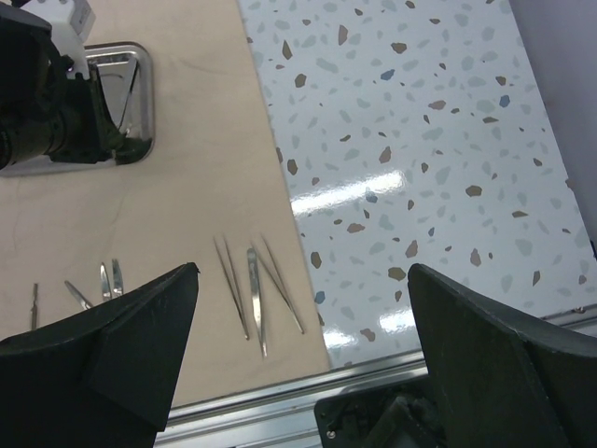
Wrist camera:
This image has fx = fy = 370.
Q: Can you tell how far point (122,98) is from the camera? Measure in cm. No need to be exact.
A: 48 cm
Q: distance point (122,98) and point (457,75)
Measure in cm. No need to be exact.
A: 43 cm
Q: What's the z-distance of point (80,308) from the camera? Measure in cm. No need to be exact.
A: 46 cm
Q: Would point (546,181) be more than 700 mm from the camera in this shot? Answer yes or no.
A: No
